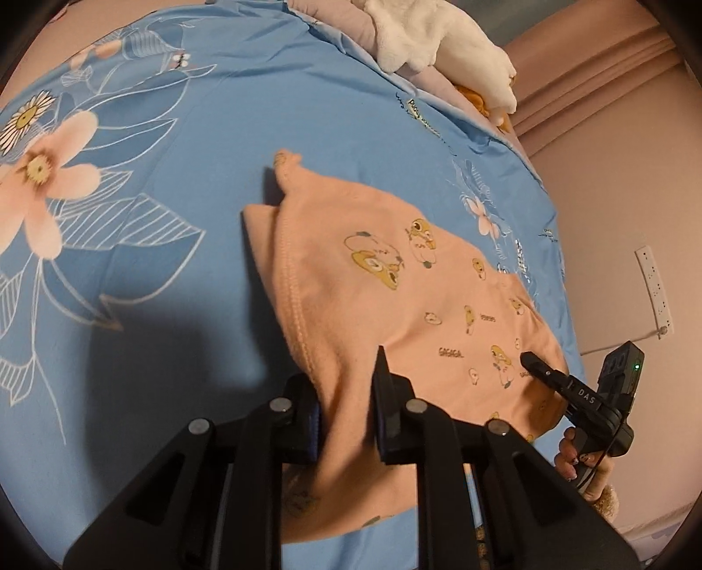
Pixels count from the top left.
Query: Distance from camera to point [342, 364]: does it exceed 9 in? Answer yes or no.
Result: no
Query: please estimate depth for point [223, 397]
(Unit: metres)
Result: Maybe 0.106 m.
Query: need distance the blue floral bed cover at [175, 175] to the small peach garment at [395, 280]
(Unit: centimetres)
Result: Around 14.7 cm, point to point.
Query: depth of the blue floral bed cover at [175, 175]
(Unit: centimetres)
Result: It's roughly 12.5 cm from the lens.
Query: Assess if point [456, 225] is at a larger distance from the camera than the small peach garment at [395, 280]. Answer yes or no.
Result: yes
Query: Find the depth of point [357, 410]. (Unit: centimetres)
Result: It's 8.5 cm away.
